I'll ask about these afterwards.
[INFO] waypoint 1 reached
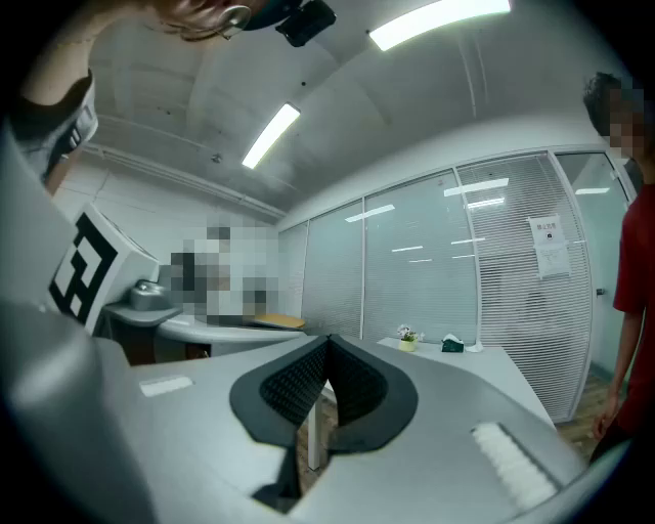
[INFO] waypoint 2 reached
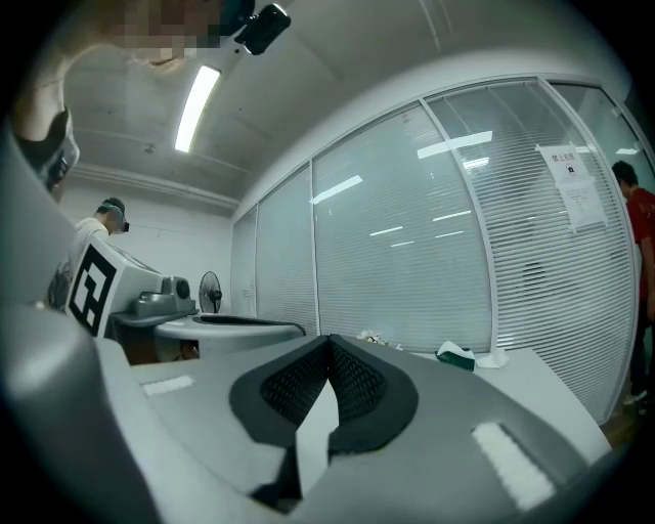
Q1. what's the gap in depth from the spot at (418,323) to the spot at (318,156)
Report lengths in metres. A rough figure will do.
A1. approximately 0.6 m

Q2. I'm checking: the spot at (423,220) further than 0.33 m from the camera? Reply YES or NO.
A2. YES

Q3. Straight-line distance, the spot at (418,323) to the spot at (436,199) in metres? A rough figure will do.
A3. approximately 0.6 m

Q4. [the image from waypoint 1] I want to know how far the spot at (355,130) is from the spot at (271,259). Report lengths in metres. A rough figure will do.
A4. approximately 2.7 m

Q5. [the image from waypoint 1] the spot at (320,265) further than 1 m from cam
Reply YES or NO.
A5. YES

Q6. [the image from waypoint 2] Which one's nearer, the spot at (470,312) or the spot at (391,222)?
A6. the spot at (470,312)

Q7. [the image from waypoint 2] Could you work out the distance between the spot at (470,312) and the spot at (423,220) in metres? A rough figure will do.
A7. approximately 0.5 m

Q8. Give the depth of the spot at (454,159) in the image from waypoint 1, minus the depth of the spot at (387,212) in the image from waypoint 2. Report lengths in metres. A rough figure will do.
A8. 0.2 m

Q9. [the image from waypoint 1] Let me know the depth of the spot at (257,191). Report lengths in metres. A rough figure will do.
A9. approximately 3.0 m

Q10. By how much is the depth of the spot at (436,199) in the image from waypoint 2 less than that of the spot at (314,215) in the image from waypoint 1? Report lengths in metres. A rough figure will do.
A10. 1.7 m

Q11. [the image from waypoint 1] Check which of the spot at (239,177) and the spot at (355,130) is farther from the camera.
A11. the spot at (239,177)

